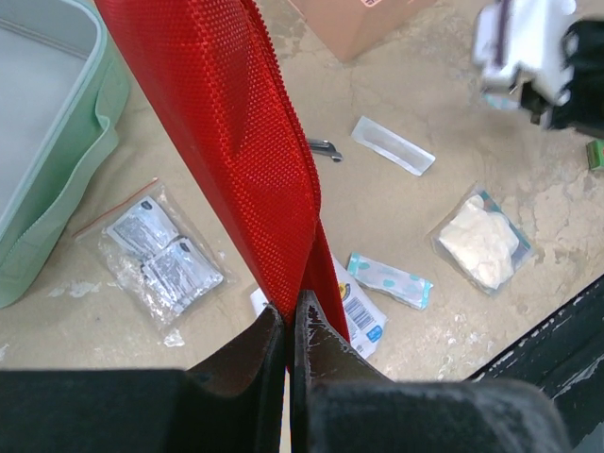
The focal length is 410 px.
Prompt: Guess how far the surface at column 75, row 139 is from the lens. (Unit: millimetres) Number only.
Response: 317

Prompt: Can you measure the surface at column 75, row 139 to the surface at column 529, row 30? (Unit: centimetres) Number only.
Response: 33.1

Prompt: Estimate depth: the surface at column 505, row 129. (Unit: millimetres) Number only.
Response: 468

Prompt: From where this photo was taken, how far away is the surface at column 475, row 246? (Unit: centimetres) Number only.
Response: 41.5

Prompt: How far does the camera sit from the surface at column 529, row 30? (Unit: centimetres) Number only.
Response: 25.2

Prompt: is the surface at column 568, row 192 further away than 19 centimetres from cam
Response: Yes.

